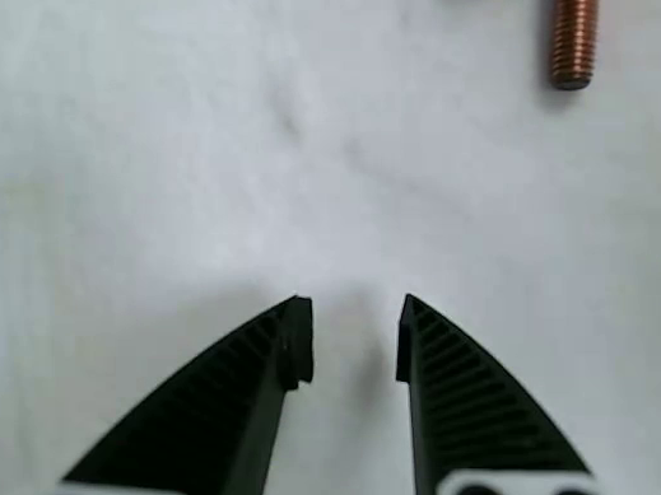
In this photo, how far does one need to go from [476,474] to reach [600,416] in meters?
0.060

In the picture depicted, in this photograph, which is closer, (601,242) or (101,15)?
(601,242)

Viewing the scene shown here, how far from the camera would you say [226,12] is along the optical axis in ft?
0.492

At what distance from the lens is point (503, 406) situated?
0.314 ft

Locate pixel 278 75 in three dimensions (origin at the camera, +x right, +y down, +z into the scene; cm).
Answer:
(-1.3, -4.4, 14.6)

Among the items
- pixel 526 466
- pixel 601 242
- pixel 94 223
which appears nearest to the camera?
pixel 526 466

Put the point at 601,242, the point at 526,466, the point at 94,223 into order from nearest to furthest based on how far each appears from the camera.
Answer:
the point at 526,466, the point at 601,242, the point at 94,223

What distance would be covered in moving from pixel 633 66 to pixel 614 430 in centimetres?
8.1

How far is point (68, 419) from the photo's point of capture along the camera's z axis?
15.0 centimetres

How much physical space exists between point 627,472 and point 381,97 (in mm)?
100

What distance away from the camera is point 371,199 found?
138mm

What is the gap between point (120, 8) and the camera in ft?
0.512

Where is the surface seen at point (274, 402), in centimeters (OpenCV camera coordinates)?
(-1.1, 2.9, 10.9)

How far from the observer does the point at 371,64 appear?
0.141 metres

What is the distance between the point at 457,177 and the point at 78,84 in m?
0.105

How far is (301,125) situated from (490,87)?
47mm

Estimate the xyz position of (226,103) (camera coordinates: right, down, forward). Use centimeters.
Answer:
(-2.7, -3.7, 14.8)

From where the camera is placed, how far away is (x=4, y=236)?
0.517 feet

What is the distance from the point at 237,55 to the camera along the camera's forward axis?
0.486 ft

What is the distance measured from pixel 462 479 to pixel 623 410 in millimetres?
65

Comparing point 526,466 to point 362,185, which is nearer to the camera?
point 526,466

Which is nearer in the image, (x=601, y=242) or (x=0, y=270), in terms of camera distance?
(x=601, y=242)

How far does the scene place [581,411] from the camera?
125 millimetres
